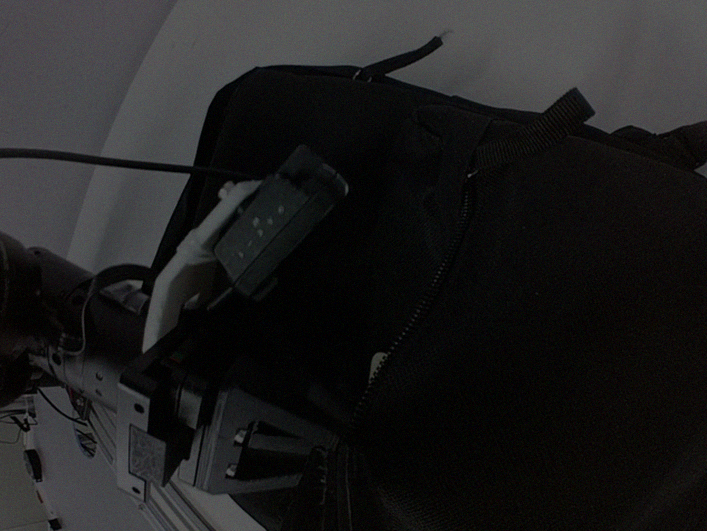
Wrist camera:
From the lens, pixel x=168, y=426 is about 0.114 m away.
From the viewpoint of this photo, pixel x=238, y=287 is 0.126 m away.
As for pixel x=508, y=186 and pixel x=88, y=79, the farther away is pixel x=88, y=79.
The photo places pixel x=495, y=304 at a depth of 0.114 m.
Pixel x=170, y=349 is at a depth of 0.124 m.
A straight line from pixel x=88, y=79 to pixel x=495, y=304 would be 0.698 m long.
